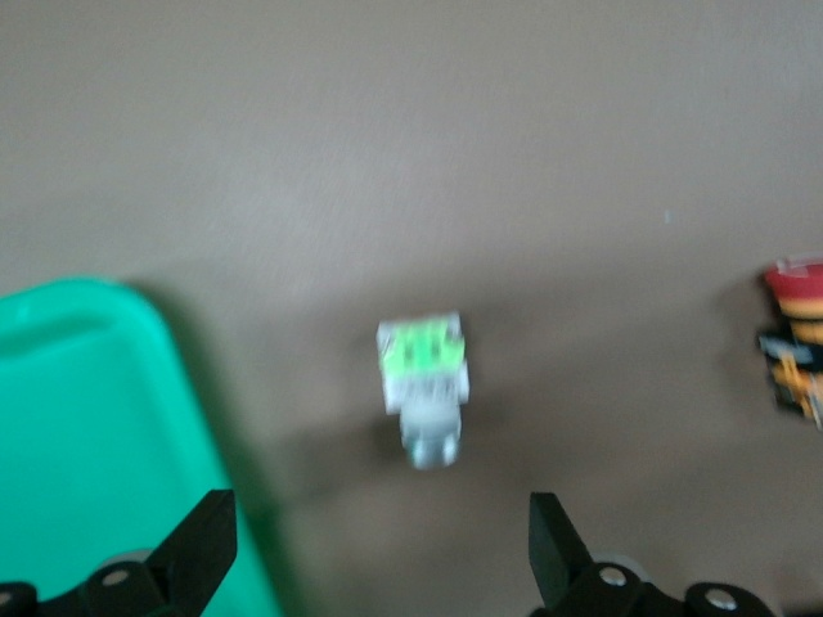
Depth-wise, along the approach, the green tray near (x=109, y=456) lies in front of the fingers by 0.079 m.
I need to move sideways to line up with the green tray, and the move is 0.141 m to the left.
